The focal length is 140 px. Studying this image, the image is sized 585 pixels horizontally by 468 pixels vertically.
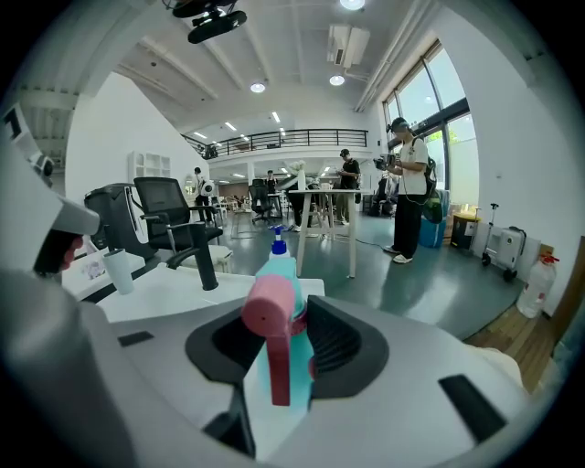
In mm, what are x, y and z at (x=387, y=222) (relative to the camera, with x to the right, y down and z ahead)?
(2428, -198, 3161)

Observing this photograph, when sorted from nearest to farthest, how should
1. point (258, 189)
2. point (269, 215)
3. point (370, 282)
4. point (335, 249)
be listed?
1. point (370, 282)
2. point (335, 249)
3. point (258, 189)
4. point (269, 215)

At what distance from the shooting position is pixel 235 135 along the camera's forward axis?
514.2 centimetres

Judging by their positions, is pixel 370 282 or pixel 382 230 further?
pixel 382 230

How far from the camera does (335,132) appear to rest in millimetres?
4684

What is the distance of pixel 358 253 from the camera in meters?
1.58

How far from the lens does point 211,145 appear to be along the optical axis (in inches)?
202.62

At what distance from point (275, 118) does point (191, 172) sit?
4048mm

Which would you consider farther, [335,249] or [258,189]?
[258,189]

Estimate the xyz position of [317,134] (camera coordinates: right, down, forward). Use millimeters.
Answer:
(977, -3771, 4785)

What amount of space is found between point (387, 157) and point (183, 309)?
170.9 cm

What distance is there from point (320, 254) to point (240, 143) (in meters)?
6.03

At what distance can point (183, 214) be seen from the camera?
108.8 centimetres

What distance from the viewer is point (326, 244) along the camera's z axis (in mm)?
1936

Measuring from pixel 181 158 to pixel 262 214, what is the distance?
2.67m

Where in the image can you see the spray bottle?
[280,314]

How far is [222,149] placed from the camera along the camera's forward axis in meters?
5.32

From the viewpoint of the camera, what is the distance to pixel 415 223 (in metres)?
1.18
